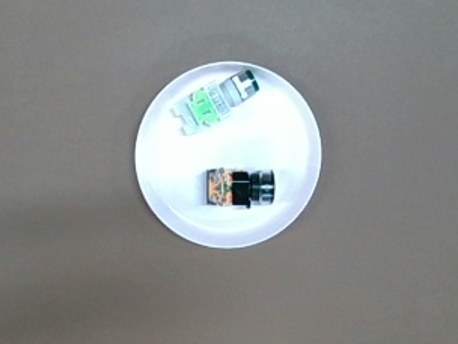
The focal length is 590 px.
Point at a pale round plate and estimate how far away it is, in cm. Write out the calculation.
Location: (270, 133)
Edges: (134, 155), (320, 155)
Apparent size = 320 − 134 = 186 px
Real size ≈ 18.4 cm
Depth = focal length × real size / apparent size = 590 × 18.4 / 186 = 58.4 cm
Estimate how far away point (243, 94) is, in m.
0.559
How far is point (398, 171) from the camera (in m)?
0.596
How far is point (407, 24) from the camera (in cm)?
57.1
